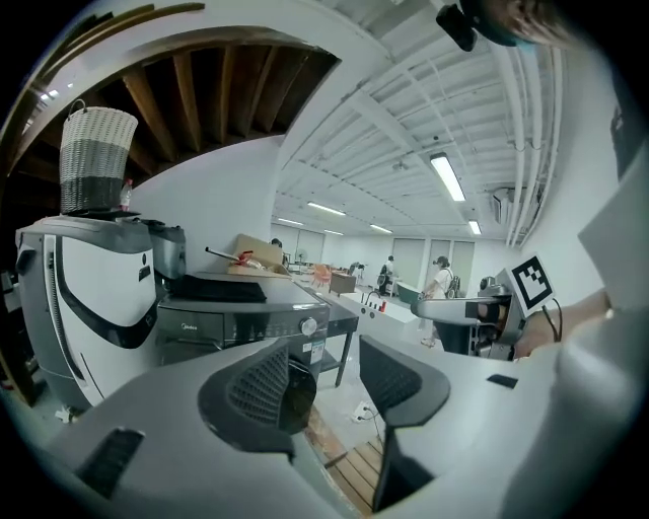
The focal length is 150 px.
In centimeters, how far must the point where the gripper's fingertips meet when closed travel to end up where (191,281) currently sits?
69.9

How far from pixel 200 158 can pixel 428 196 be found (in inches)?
151.50

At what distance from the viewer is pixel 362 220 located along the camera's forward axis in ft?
17.15

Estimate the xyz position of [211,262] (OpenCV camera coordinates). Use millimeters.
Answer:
(-1252, 1, 1481)

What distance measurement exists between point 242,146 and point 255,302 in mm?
1915

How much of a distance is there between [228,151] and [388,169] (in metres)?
2.36

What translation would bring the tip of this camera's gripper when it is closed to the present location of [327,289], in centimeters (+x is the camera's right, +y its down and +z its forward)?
(8.7, 87.8, 500.5)

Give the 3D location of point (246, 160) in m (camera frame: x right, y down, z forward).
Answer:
(-0.918, -1.207, 1.514)

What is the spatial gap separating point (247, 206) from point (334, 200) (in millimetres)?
2840

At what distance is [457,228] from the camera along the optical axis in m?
3.69

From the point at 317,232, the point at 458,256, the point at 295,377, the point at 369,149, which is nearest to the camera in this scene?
the point at 295,377

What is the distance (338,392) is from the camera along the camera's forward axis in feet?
4.20

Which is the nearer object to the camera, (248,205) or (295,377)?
(295,377)

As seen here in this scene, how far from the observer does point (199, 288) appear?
487mm

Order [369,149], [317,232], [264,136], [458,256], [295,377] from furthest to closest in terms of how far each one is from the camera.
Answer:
[317,232], [458,256], [369,149], [264,136], [295,377]

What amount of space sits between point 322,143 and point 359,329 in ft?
10.35

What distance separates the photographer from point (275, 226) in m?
5.86

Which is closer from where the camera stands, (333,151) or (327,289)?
(333,151)

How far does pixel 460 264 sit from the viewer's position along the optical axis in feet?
13.48

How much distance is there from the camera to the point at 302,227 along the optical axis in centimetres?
595.7

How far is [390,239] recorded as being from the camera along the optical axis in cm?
555.0

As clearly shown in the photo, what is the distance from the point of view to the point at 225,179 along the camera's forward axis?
142.3cm

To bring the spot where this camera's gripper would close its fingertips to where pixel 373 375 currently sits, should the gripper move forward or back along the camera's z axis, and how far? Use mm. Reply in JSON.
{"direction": "back", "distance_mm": 21}

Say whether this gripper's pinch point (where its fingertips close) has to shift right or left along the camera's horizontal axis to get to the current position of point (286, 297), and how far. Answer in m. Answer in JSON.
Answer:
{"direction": "left", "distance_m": 0.168}

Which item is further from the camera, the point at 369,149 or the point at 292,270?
the point at 292,270

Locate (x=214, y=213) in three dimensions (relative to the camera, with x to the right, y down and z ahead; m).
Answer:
(-1.200, -0.533, 1.428)

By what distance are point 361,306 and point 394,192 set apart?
8.208 ft
